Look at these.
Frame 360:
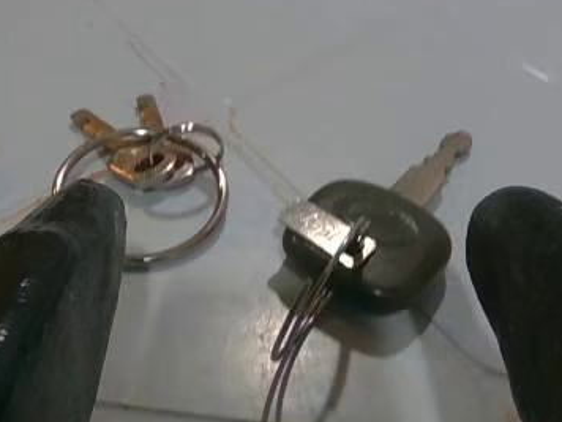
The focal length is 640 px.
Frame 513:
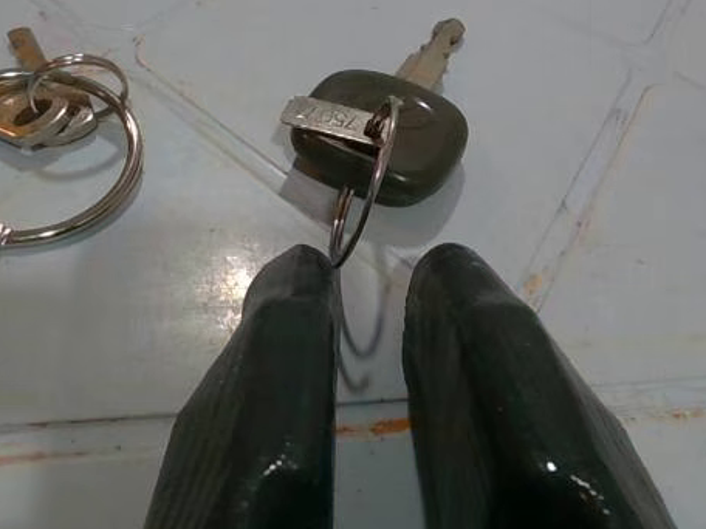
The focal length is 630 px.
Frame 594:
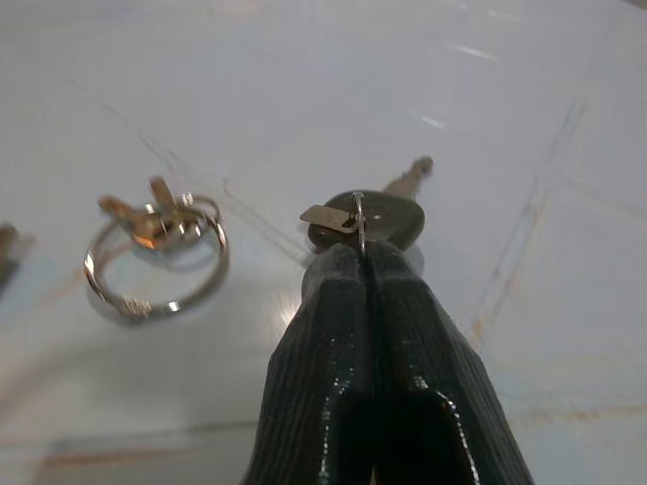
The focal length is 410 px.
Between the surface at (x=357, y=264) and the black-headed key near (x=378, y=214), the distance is 3.8 centimetres.
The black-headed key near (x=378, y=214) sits 12.4 centimetres from the camera.
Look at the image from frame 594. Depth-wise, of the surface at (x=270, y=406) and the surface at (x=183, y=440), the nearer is the surface at (x=270, y=406).
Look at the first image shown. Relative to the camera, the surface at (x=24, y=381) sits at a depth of 6.2 centimetres.
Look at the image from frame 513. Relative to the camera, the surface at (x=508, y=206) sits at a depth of 12.7 centimetres.
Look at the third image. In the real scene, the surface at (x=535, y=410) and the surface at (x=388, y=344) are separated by 6.6 centimetres, point to point.
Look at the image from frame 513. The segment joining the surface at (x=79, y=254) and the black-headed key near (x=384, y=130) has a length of 5.9 centimetres.
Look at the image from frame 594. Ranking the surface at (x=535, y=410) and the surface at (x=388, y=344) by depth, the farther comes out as the surface at (x=535, y=410).
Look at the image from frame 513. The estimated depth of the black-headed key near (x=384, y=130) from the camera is 11.3 centimetres.
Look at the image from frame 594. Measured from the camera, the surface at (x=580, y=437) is 10.0 centimetres away.
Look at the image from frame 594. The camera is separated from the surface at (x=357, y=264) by 8.9 centimetres.
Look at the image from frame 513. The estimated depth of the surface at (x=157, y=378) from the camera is 9.8 centimetres.
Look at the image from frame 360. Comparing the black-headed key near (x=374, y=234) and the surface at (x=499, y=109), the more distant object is the surface at (x=499, y=109).
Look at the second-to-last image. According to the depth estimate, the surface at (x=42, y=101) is 12.0 centimetres from the camera.
